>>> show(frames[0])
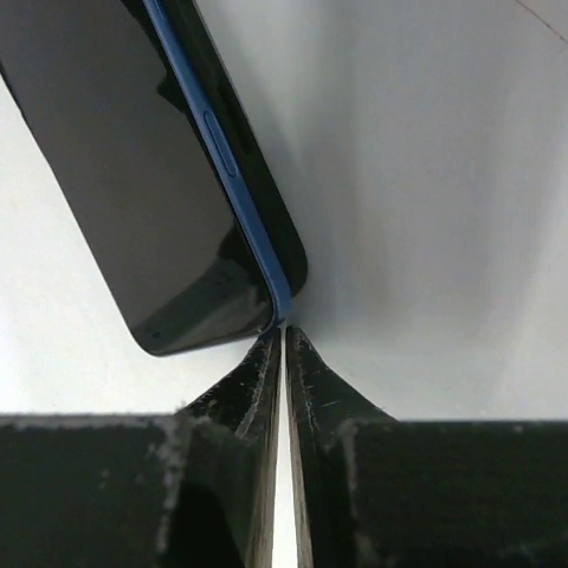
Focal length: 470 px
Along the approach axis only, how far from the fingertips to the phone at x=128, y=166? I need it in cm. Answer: 4.6 centimeters
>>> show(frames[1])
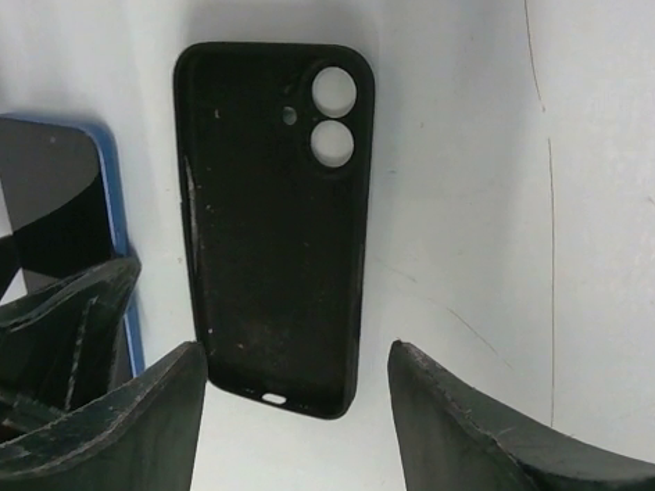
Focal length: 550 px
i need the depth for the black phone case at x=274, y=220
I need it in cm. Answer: 22.0 centimeters
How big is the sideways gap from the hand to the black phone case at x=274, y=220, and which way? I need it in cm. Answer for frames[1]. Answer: left by 0.7 centimeters
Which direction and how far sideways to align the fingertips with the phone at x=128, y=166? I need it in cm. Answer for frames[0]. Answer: left by 4.8 centimeters
